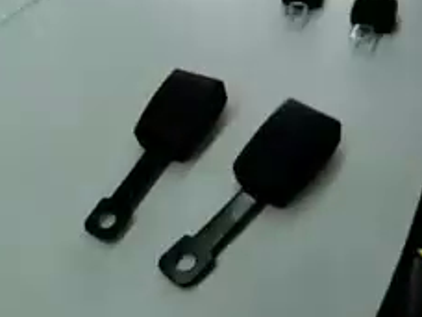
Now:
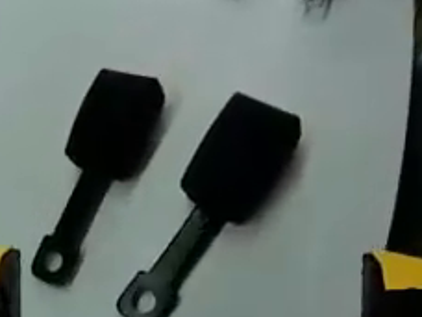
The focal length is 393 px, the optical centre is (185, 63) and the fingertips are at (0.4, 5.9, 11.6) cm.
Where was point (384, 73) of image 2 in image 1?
[418, 100]
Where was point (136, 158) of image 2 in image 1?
[195, 144]
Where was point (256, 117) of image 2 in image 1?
[304, 119]
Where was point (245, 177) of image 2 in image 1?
[289, 168]
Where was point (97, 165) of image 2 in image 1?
[159, 147]
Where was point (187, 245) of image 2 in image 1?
[231, 220]
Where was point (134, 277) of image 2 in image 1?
[178, 240]
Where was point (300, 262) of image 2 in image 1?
[330, 244]
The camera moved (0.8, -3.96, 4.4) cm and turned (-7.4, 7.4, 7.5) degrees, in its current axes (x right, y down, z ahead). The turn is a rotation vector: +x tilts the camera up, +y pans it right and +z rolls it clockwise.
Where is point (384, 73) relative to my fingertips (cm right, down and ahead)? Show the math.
Match in image 1: (418, 100)
Lens distortion: large, but it has little effect on this depth
Without the rotation = (418, 100) rotated by (7.4, -7.4, -7.5) degrees = (354, 23)
Disparity in y = 23 - 73 = -50 px
Pixels from centre = 23 - 63 = -40 px
Depth = (focal length * move down - pixels from centre * move ahead) / disparity = (393 * (-3.96) - (-40) * 4.4) / (-50) = (-1556.28 - (-176)) / (-50) = -1380.28 / (-50) = 27.6 cm
Right of the camera ~ 15.3 cm
Down from the camera ~ 0.8 cm
From the fingertips = (right, down, depth) - fingertips = (15.3, 0.8, 27.6) - (0.4, 5.9, 11.6) = (14.9, -5.1, 16.0) cm
Between the fingers? no
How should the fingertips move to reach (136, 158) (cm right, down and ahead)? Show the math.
Match in image 1: (195, 144)
Lens distortion: small
Without the rotation = (195, 144) rotated by (7.4, -7.4, -7.5) degrees = (152, 94)
Disparity in y = 94 - 158 = -64 px
Pixels from centre = 94 - 63 = 31 px
Depth = (focal length * move down - pixels from centre * move ahead) / disparity = (393 * (-3.96) - 31 * 4.4) / (-64) = (-1556.28 - 136.4) / (-64) = -1692.68 / (-64) = 26.4 cm
Right of the camera ~ -3.4 cm
Down from the camera ~ 6.6 cm
From the fingertips = (right, down, depth) - fingertips = (-3.4, 6.6, 26.4) - (0.4, 5.9, 11.6) = (-3.8, 0.7, 14.8) cm
Between the fingers? no
